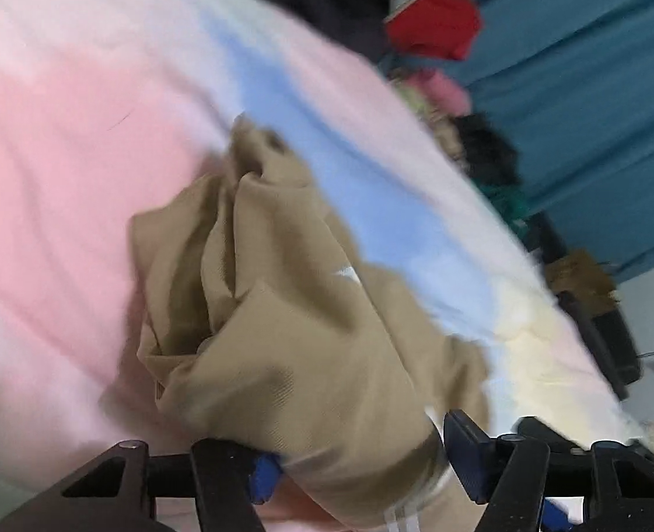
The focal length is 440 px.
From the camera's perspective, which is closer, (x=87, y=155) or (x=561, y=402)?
(x=87, y=155)

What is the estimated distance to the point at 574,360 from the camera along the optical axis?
0.808 meters

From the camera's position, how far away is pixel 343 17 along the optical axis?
1.673 feet

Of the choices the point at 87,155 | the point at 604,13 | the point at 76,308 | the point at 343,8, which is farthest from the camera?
the point at 604,13

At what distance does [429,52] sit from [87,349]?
1279 millimetres

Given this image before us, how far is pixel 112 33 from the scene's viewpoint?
0.276 meters

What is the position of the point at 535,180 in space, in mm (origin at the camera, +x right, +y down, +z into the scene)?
(868, -381, 1670)

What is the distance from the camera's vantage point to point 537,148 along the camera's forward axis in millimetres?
1575

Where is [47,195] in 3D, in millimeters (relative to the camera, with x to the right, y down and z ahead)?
(-148, -40, 193)

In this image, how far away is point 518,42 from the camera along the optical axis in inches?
51.74

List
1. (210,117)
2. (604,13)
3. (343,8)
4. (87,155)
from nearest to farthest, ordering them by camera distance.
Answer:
(87,155) < (210,117) < (343,8) < (604,13)

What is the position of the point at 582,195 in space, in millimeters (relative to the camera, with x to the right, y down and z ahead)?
(1109, -335, 1669)

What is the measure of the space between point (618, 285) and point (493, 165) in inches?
45.24

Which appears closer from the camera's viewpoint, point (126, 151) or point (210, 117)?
point (126, 151)

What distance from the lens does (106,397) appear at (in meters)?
0.172

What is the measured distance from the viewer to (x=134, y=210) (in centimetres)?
23.2

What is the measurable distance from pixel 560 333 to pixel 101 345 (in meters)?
0.870

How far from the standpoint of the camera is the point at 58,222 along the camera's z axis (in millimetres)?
192

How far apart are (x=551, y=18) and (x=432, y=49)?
0.541 metres

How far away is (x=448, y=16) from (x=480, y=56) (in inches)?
13.95

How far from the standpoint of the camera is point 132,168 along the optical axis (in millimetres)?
245

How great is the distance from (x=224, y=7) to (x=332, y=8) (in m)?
0.147

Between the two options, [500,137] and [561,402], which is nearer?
[561,402]
